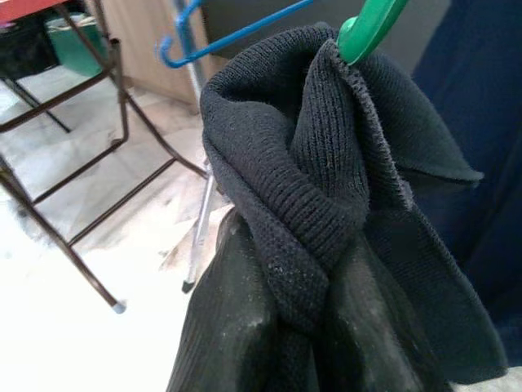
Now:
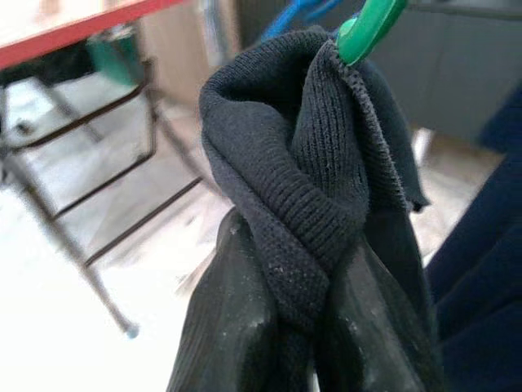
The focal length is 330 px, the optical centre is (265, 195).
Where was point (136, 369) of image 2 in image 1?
[126, 339]
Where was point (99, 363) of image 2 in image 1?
[90, 337]
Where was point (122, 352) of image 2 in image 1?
[112, 325]
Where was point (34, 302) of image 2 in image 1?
[21, 290]
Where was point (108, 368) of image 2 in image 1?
[99, 341]
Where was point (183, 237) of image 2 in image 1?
[161, 215]
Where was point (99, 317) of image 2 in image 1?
[86, 296]
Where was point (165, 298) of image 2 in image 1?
[148, 273]
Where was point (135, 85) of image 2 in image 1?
[101, 68]
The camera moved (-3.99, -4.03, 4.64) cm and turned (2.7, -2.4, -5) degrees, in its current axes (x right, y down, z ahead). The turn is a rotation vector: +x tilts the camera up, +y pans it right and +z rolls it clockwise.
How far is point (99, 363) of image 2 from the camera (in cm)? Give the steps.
Same point in image 1: (90, 337)
Lens distortion: small
With the camera's turn undone = (90, 337) rotated by (-2.7, 2.4, 5) degrees = (92, 337)
Disparity in y = 337 - 363 = -26 px
Pixels from centre = 337 - 195 = 142 px
Depth = (focal length * move down - pixels from centre * move ahead) / disparity = (330 * (-4.03) - 142 * 4.64) / (-26) = (-1329.9 - 658.88) / (-26) = -1988.78 / (-26) = 76.5 cm
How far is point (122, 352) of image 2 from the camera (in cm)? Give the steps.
Same point in image 1: (112, 325)
Lens distortion: small
With the camera's turn undone = (112, 325) rotated by (-2.7, 2.4, 5) degrees = (114, 327)
Disparity in y = 327 - 352 = -25 px
Pixels from centre = 327 - 195 = 132 px
Depth = (focal length * move down - pixels from centre * move ahead) / disparity = (330 * (-4.03) - 132 * 4.64) / (-25) = (-1329.9 - 612.48) / (-25) = -1942.38 / (-25) = 77.7 cm
